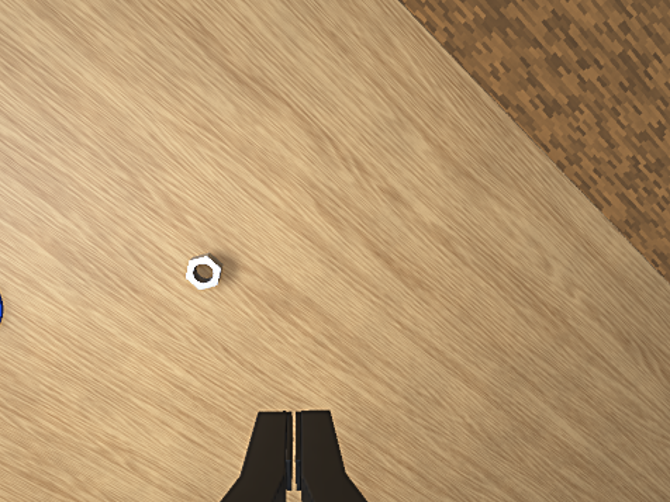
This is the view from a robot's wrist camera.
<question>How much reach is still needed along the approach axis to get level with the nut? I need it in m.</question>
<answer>0.284 m</answer>
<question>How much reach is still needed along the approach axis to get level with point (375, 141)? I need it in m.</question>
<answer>0.303 m</answer>
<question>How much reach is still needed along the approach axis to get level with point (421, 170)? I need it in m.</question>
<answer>0.305 m</answer>
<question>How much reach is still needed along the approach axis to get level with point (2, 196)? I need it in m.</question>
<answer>0.290 m</answer>
